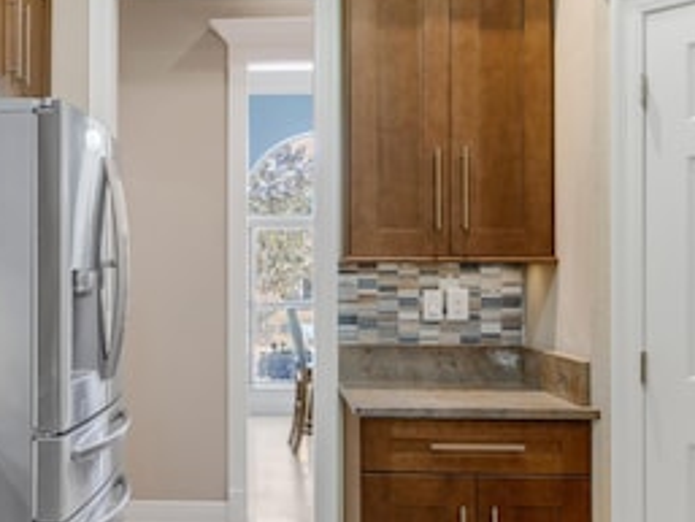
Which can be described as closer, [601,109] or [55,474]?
[55,474]

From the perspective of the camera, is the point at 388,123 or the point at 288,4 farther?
the point at 288,4

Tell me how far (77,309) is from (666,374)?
5.50 ft

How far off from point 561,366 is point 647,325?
16.2 inches

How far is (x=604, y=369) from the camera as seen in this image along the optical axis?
2.94 meters

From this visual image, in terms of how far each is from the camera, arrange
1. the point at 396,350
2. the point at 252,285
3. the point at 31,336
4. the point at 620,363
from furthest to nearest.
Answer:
the point at 252,285, the point at 396,350, the point at 620,363, the point at 31,336

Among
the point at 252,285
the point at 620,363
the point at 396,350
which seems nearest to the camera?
the point at 620,363

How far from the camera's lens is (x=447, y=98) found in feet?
10.9

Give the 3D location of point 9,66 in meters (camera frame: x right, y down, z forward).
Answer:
(-1.12, -0.64, 2.97)

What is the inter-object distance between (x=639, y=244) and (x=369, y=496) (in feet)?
3.61

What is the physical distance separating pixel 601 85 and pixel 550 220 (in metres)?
0.54

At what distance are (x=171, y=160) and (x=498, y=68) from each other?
208cm

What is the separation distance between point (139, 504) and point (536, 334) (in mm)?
2338

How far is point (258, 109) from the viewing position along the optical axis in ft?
28.5

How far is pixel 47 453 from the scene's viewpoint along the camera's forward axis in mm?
2408

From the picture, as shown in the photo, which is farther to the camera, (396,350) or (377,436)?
(396,350)

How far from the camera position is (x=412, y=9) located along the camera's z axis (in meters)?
3.31

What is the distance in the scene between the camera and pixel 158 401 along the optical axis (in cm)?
473

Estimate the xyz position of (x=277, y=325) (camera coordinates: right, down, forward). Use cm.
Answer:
(-68, 60, 872)

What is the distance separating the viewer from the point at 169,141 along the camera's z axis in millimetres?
4833

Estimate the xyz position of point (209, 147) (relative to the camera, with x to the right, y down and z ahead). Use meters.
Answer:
(-0.73, -0.59, 4.85)

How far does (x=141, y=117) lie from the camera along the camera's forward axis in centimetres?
482

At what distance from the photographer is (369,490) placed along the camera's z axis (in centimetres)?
295
